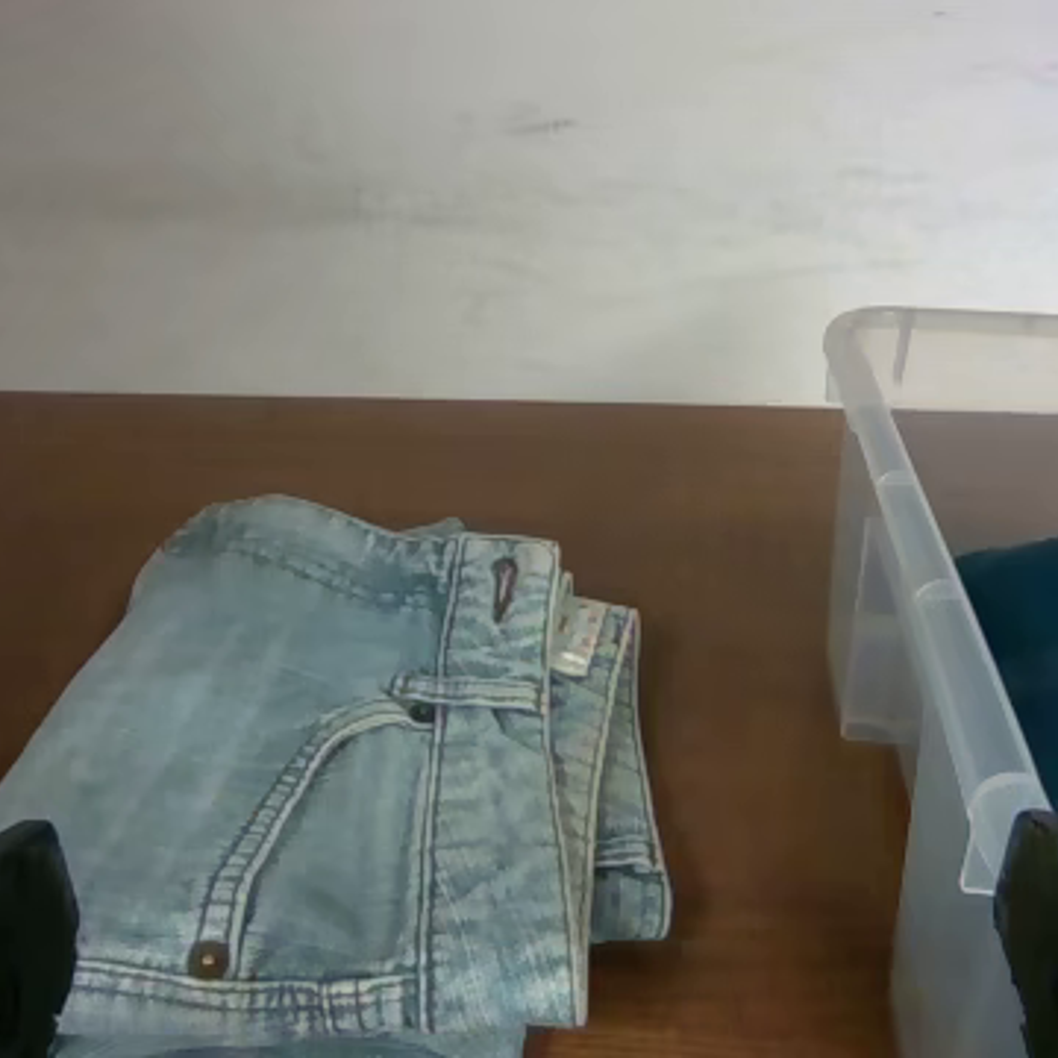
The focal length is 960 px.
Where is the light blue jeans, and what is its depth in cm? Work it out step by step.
Position in the image: (321, 768)
Edge pixels: (7, 775), (645, 775)
Span in pixels = 645 − 7 = 638 px
Physical span ≈ 19.7 cm
Depth = focal length × physical span / span in pixels = 960 × 19.7 / 638 = 29.6 cm
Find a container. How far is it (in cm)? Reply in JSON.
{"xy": [1041, 424], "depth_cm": 36.0}
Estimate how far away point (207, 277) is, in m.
0.611
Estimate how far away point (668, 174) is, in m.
0.559
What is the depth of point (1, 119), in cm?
57.0
